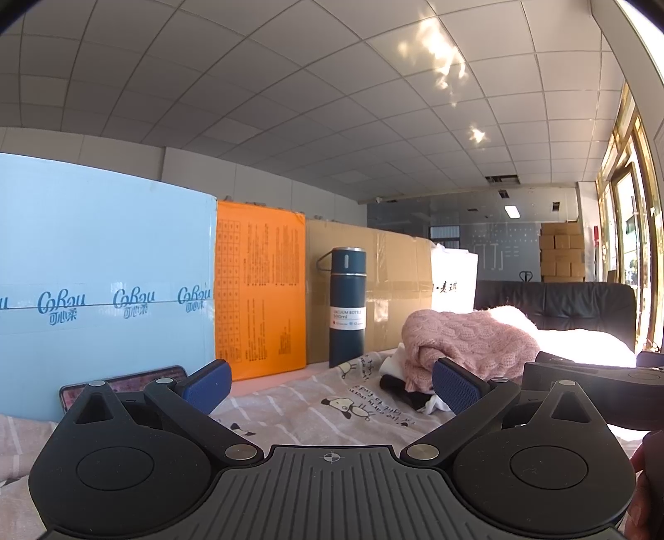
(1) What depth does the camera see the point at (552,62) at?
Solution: 1.482 m.
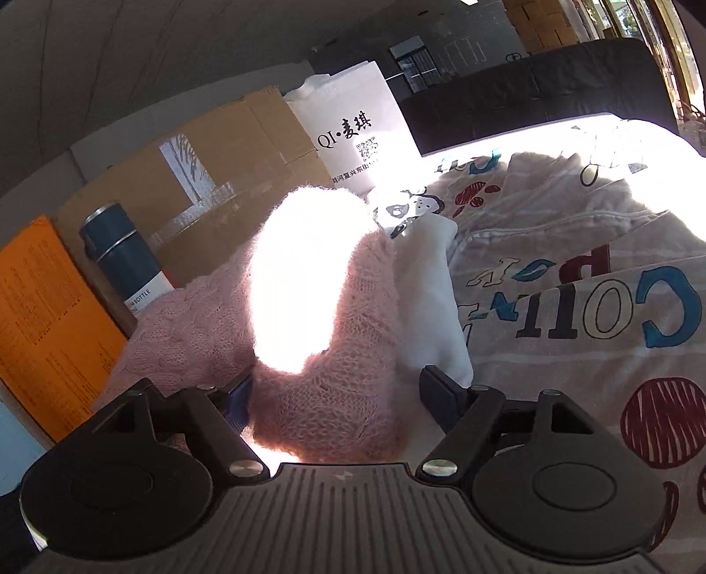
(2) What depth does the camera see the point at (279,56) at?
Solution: 4.213 m.
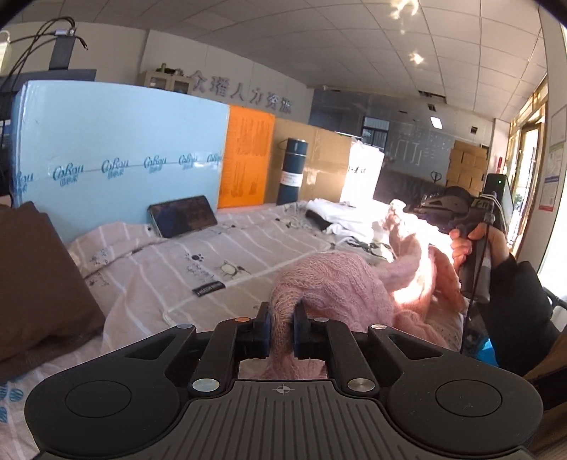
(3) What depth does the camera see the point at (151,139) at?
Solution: 0.394 m.
